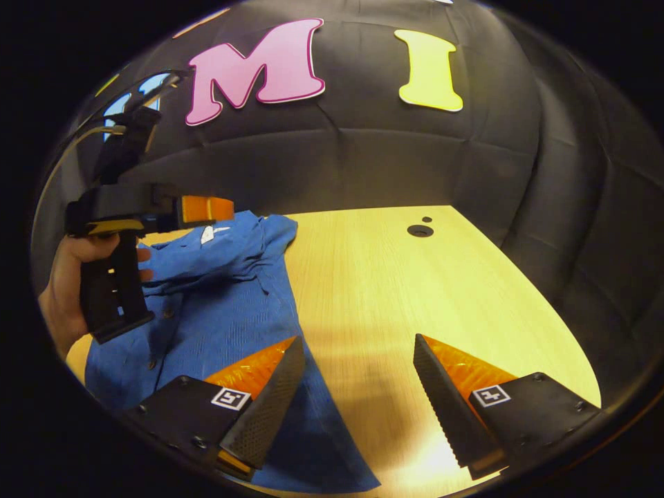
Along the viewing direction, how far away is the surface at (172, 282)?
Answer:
31.5 cm.
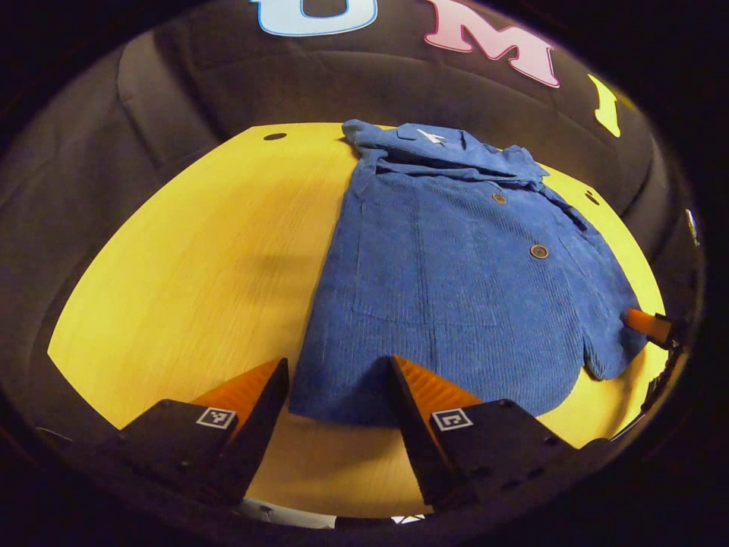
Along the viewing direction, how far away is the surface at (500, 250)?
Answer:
22.0 cm.
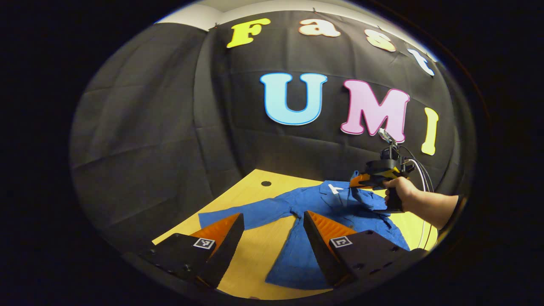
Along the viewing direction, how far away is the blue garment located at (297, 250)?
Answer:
28.2 cm.
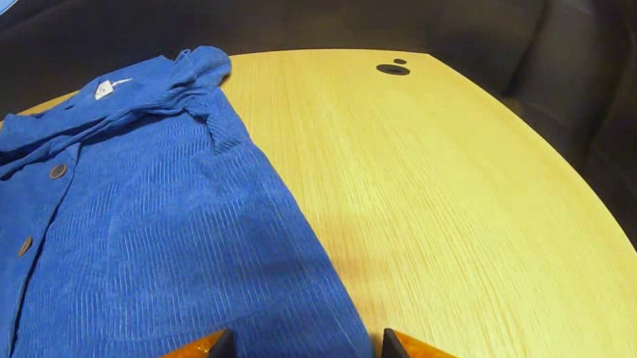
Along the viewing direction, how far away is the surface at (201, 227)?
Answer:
18.5 cm.
